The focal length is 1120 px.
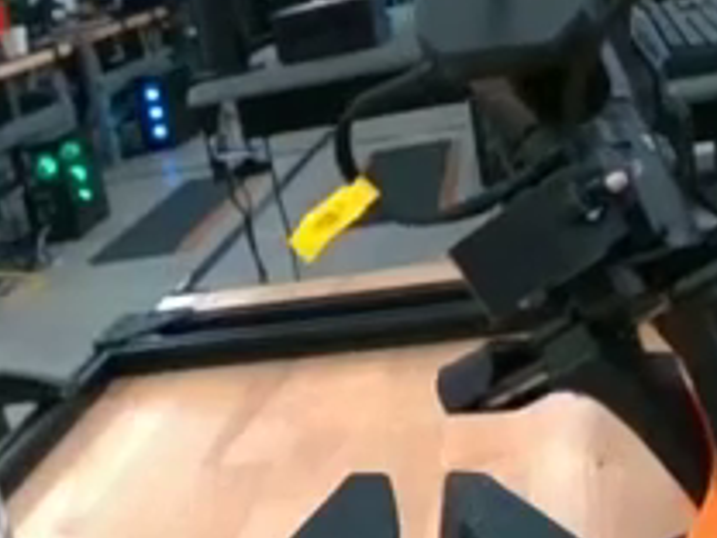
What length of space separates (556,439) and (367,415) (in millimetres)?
124

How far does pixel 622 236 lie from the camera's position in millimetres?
369

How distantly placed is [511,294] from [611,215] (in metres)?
0.042

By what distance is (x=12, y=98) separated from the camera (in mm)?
5122

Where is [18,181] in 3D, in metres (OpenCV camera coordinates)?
(-1.544, -0.394, 5.032)

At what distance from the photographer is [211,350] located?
79.1 cm

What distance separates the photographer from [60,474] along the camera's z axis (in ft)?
2.146

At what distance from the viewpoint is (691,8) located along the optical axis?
4.862 feet

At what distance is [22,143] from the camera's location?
505.3 cm

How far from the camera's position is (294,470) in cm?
60.4

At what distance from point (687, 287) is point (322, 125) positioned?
85.1 centimetres

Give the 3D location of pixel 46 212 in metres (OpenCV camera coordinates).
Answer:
(-1.429, -0.255, 5.068)

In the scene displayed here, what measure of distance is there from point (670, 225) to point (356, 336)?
408 millimetres

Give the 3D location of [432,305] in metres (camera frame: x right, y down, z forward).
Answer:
(0.050, 0.026, 0.774)

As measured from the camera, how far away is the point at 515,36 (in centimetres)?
37.0

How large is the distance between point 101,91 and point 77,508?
5.178m

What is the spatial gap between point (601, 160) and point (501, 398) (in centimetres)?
11.1

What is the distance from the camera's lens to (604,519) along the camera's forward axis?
501 millimetres
